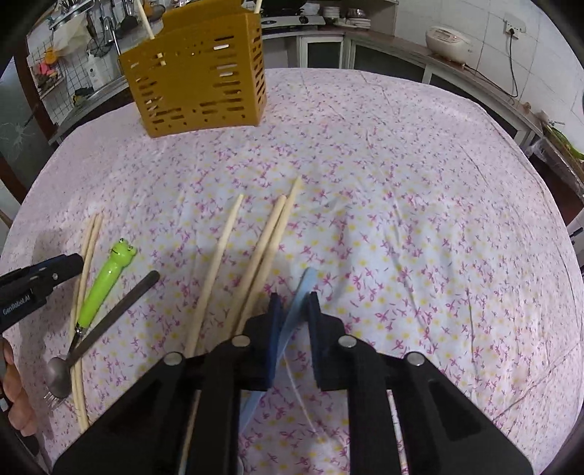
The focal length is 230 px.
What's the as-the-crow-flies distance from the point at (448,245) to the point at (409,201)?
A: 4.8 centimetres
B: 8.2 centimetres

A: 4.8 centimetres

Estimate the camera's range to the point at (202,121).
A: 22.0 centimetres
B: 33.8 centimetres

A: 22.0 centimetres

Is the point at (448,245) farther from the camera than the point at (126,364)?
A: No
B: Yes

B: Yes

